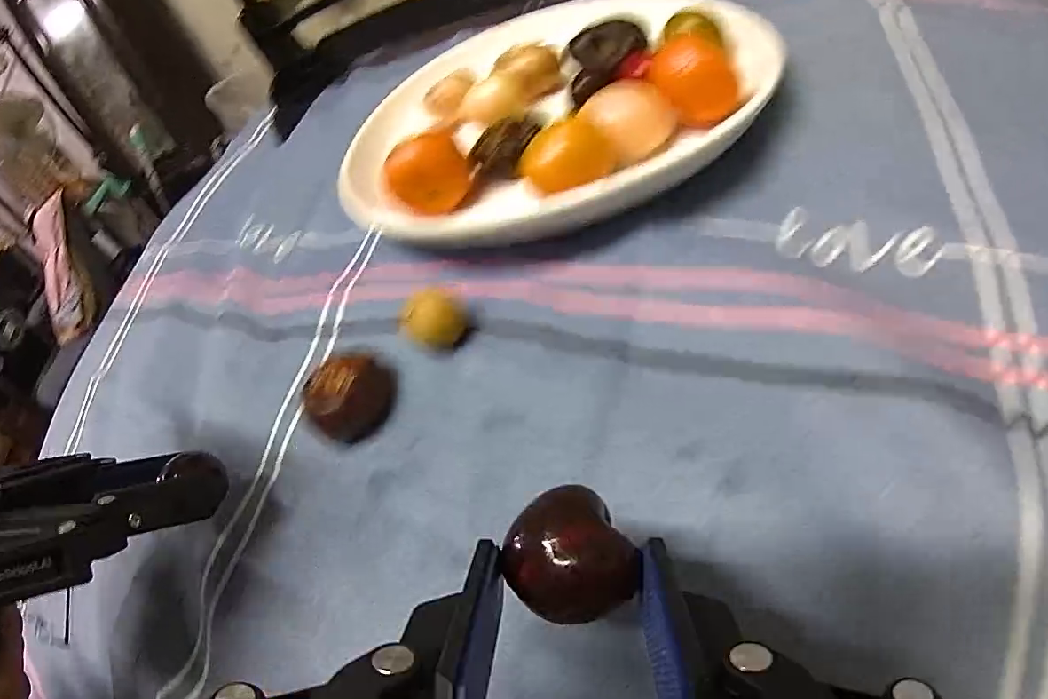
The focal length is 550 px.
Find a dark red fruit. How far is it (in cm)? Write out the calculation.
Location: (569, 565)
Edges: (528, 504), (606, 613)
Span in pixels = √((606 - 528)² + (613 - 504)²) = 134 px
Actual span ≈ 3.1 cm
Distance = focal length × actual span / span in pixels = 550 × 3.1 / 134 = 12.7 cm
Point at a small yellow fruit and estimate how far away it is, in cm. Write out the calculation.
Location: (436, 320)
Edges: (419, 342), (451, 294)
Span in pixels = √((451 - 419)² + (342 - 294)²) = 58 px
Actual span ≈ 2.3 cm
Distance = focal length × actual span / span in pixels = 550 × 2.3 / 58 = 21.8 cm
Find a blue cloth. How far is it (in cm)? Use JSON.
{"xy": [938, 380], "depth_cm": 14.7}
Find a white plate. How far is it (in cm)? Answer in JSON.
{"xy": [509, 212], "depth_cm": 20.3}
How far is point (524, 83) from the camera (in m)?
0.28
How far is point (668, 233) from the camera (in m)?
0.22
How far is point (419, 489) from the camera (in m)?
0.20
